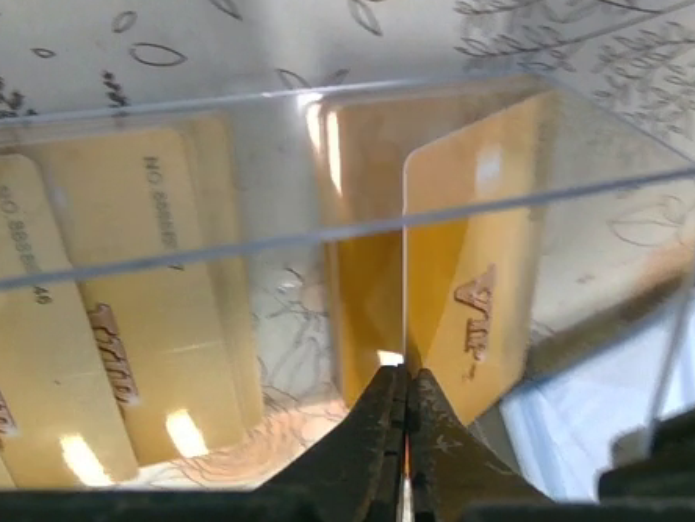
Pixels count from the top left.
What's the 3D distance the surface at (83, 127) to the surface at (424, 29)?
[A] 0.157 meters [B] 0.073 meters [C] 0.337 meters
=> B
Distance of the surface at (424, 29) from the lens?
[A] 0.082 meters [B] 0.147 meters
=> B
Estimate the distance between the camera and the surface at (243, 145).
[A] 0.069 meters [B] 0.152 meters [C] 0.032 meters
=> B
The surface at (50, 192) is it farther from camera than the surface at (537, 304)?
[A] Yes [B] No
=> B
So how far away from us is the surface at (105, 485) in this picture?
[A] 0.291 meters [B] 0.172 meters [C] 0.060 meters [D] 0.102 meters
=> B
